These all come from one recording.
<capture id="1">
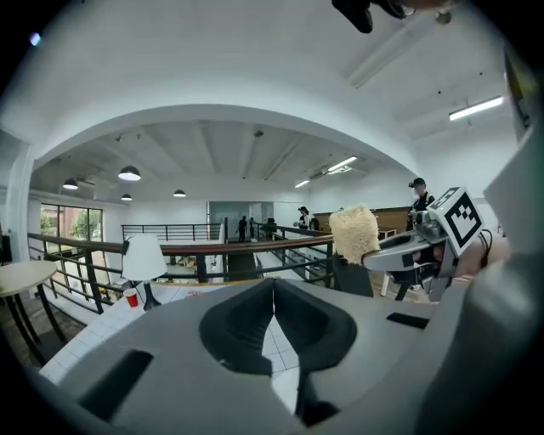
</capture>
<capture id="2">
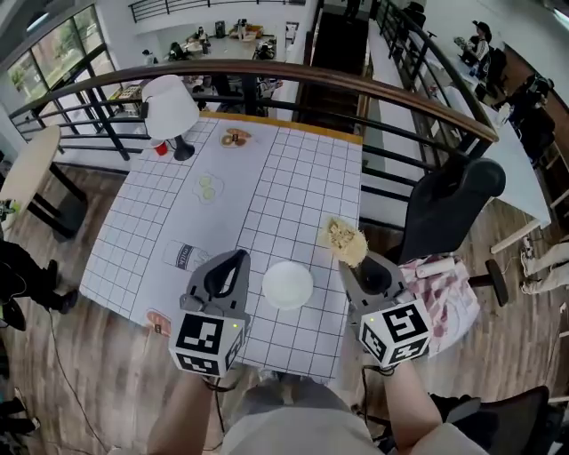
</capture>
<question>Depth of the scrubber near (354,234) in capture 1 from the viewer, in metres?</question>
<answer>~0.18 m.</answer>
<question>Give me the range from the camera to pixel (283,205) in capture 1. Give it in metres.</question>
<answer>~6.61 m.</answer>
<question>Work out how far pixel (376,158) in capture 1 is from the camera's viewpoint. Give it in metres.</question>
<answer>~1.78 m.</answer>
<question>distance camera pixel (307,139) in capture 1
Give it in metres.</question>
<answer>~3.46 m.</answer>
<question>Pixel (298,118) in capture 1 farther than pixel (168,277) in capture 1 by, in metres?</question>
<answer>~0.31 m.</answer>
